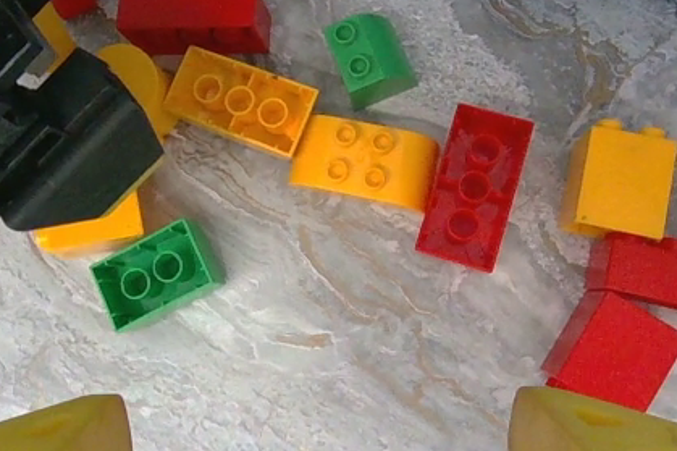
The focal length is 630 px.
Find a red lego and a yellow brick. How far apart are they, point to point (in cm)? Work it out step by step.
Red lego: pixel (485, 151), depth ≈ 26.0 cm
Yellow brick: pixel (622, 170), depth ≈ 23.8 cm
Gap across the image ≈ 4.7 cm
Depth gap = 26.0 - 23.8 = 2.2 cm
Straight-line distance = √(gap across the image² + depth gap²) = √(4.7² + 2.2²) = 5.2 cm
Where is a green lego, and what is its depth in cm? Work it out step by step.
Position in the image: (170, 267)
Edges: (105, 303), (209, 247)
Span in pixels = √((209 - 105)² + (303 - 247)²) = 118 px
True span ≈ 5.1 cm
Distance = focal length × true span / span in pixels = 630 × 5.1 / 118 = 27.2 cm
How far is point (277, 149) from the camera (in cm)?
27.2
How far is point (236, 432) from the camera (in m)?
0.27
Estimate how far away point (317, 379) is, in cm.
27.3
